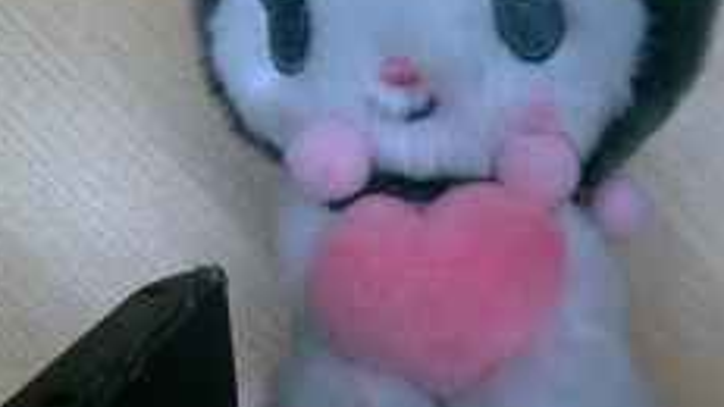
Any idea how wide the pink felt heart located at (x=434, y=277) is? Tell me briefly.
The pink felt heart located at (x=434, y=277) is roughly 1.1 inches across.

